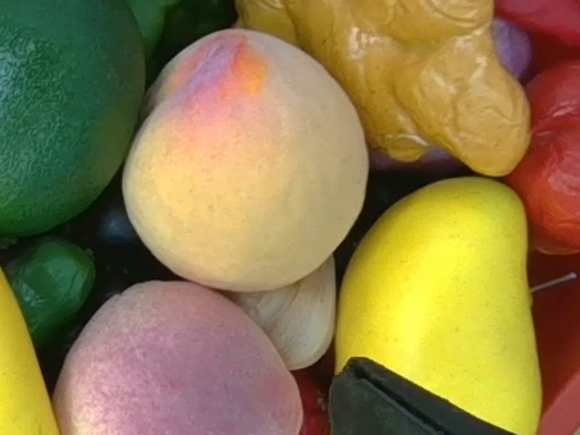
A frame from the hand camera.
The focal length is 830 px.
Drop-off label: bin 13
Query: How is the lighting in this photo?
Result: The scene is brightly lit, with dark shadows in the gaps between the items.
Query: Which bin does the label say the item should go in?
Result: The label says it should go in bin 13.
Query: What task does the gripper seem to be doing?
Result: Picking from a pile of produce
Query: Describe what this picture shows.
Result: A close-up view of a pile of real-looking or artificial fruits and vegetables in yellow, pink, green and red, with a dark object poking in at the bottom edge.
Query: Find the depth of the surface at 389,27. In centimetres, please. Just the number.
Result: 26.5
